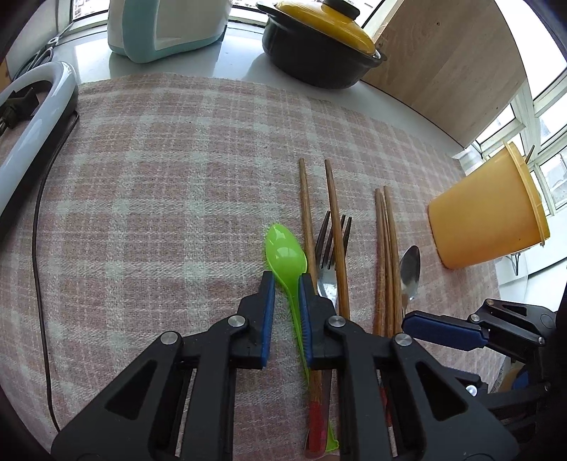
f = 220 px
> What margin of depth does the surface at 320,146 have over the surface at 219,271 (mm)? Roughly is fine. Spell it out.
Seventy-three millimetres.
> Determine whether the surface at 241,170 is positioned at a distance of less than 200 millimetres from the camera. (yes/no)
Yes.
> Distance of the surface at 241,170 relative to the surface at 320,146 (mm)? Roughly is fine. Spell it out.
Eighty-three millimetres.
